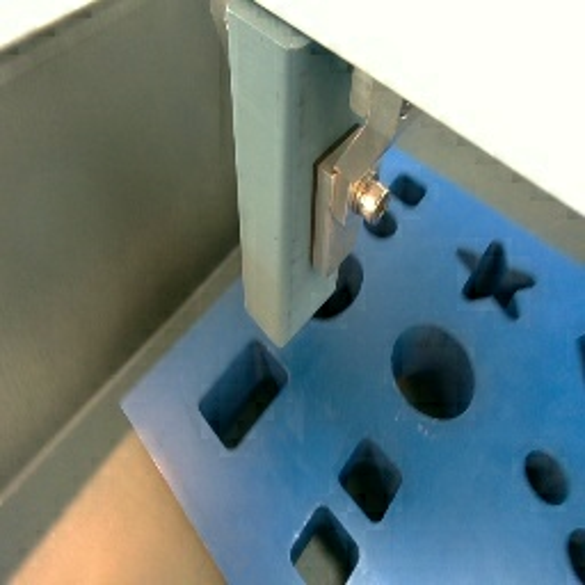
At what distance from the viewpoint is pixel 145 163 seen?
22.7 centimetres

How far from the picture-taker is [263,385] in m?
0.23

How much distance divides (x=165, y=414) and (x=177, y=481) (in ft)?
0.09

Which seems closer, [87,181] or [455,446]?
[455,446]

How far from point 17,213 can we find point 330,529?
202mm

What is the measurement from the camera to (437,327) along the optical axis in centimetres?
19.8

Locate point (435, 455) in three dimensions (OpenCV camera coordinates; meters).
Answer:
(0.070, 0.057, 0.166)

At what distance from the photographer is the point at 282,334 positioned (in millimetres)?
145

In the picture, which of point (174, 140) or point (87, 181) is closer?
point (87, 181)

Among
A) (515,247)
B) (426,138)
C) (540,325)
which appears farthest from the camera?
(426,138)

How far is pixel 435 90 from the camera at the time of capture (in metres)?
0.07

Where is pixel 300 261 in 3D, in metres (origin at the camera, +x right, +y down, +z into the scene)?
(0.005, -0.008, 0.126)

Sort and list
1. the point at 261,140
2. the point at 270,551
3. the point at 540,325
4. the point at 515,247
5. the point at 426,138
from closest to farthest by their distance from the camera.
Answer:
the point at 261,140, the point at 270,551, the point at 540,325, the point at 515,247, the point at 426,138

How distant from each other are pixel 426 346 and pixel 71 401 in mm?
223

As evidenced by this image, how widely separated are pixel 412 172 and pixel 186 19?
170 mm

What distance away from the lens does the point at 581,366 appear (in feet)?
0.60

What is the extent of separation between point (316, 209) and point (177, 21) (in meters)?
0.17

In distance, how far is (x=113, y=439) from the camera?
0.23 metres

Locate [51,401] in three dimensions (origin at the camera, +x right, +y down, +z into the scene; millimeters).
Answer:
(-146, 51, 220)

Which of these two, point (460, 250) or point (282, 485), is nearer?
point (282, 485)

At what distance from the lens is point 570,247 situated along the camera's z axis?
28.3 cm

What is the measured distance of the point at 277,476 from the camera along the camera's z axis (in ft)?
0.54

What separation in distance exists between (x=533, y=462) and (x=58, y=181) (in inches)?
10.55
